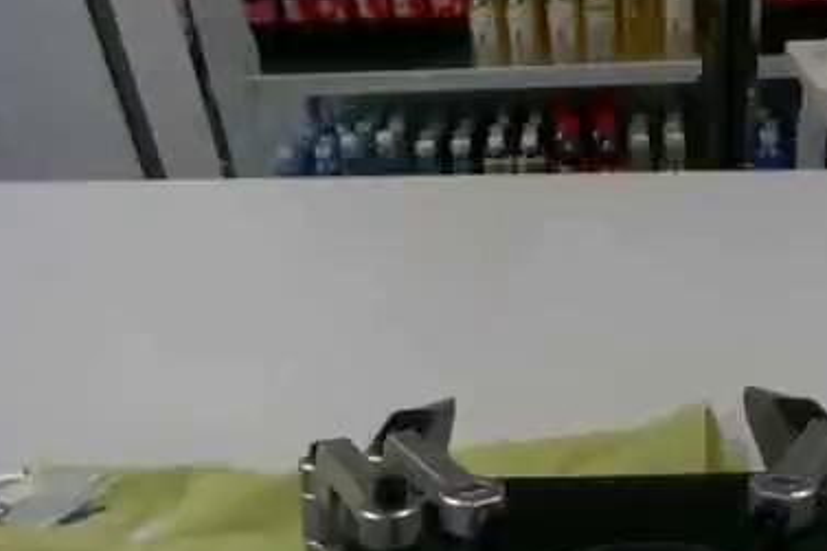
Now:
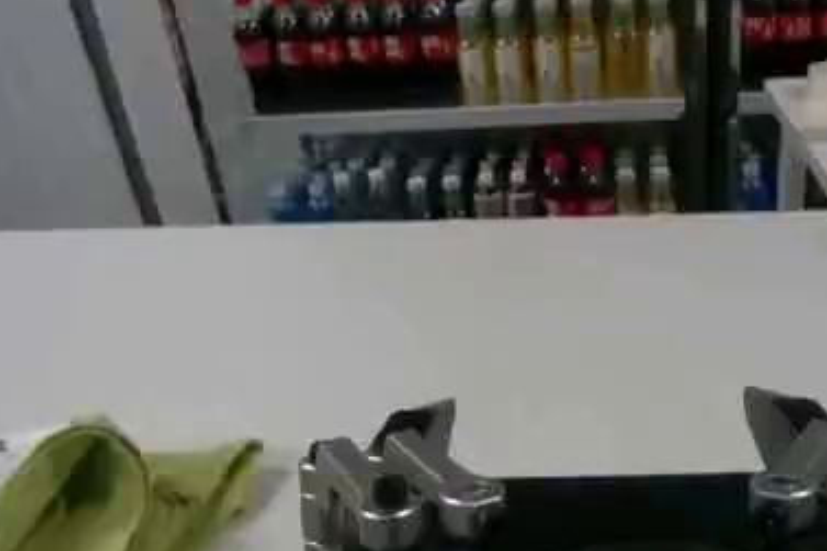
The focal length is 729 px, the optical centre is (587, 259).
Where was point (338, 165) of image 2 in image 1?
[346, 128]
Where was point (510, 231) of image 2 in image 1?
[523, 188]
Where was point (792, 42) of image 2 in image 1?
[815, 4]
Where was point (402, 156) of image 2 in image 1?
[411, 119]
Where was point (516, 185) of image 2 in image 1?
[527, 149]
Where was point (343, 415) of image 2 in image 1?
[350, 371]
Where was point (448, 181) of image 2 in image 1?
[458, 144]
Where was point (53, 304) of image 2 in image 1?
[49, 254]
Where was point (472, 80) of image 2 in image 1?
[483, 40]
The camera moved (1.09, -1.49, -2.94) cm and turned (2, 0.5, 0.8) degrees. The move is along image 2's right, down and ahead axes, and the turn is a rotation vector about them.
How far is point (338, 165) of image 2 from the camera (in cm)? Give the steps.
Same point in image 1: (346, 128)
Lens distortion: small
Corrected for the turn = (346, 128) rotated by (-2, -0.5, -0.8) degrees = (339, 157)
Parallax in y = 157 − 165 = -8 px, too small to triangulate
Depth ≈ 161.4 cm
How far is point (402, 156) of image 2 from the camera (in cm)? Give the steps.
Same point in image 1: (411, 119)
Lens distortion: small
Corrected for the turn = (411, 119) rotated by (-2, -0.5, -0.8) degrees = (404, 147)
Parallax in y = 147 − 156 = -9 px, too small to triangulate
Depth ≈ 162.3 cm
